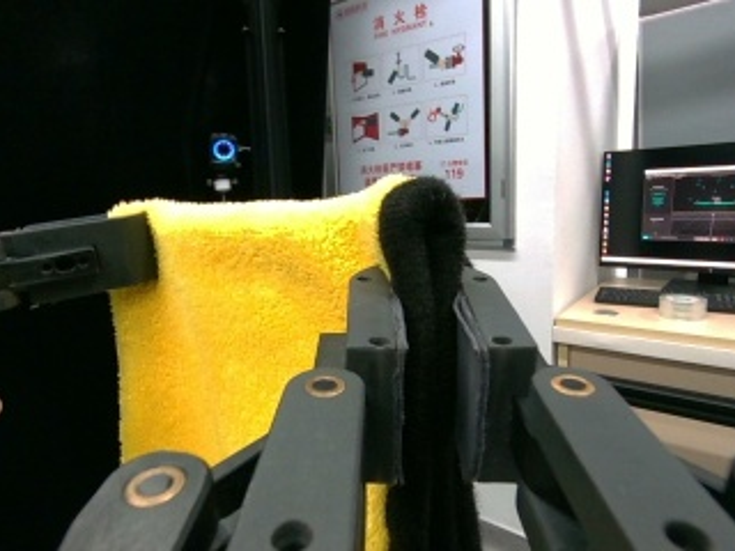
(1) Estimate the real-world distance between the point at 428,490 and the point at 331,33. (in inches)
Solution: 64.1
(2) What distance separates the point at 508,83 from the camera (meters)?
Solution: 1.226
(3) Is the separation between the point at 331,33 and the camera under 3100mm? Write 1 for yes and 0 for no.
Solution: 1
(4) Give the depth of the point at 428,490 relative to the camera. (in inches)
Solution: 3.6
